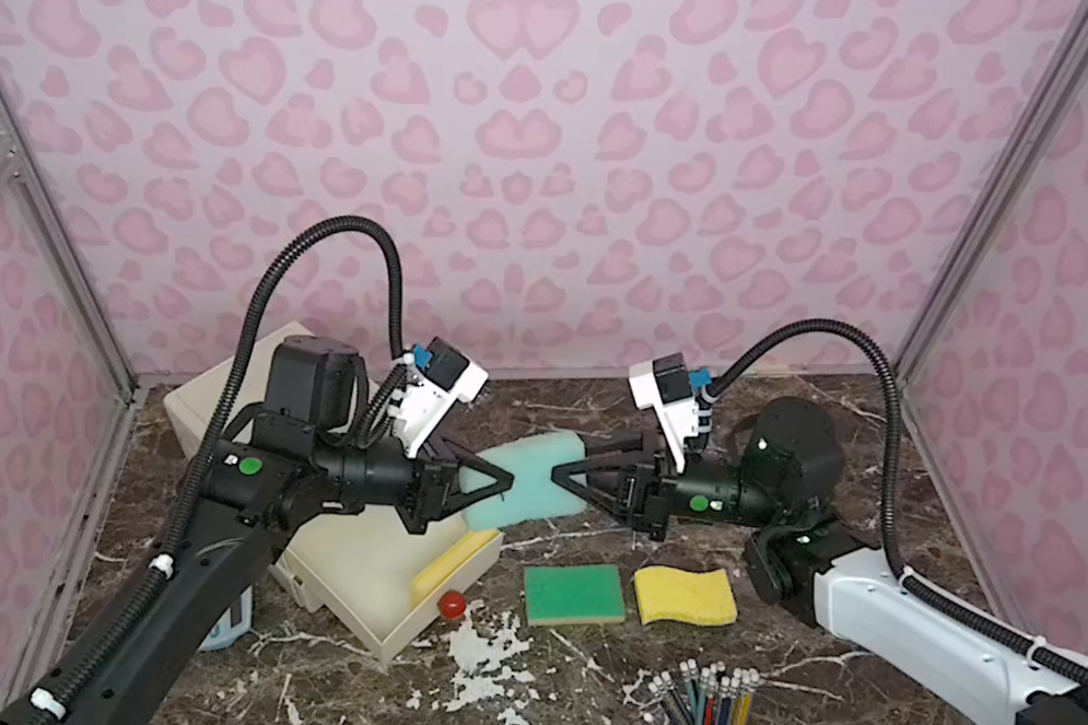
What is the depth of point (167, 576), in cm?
49.6
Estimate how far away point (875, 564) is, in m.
0.609
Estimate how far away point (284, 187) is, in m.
1.037
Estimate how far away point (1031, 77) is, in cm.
93.0
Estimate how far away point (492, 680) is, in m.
0.932
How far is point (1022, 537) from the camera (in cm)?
103.7
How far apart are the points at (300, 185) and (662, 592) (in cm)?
67.6
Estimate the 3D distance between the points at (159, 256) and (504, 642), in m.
0.688
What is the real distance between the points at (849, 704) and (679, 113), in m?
0.706
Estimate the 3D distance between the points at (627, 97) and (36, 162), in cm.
71.2
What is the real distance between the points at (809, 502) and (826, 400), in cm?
62.5
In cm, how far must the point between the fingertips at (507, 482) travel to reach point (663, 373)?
16.3
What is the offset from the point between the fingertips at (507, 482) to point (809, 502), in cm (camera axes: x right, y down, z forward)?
23.5, 1.2, -7.1
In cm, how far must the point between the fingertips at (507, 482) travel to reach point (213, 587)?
29.0
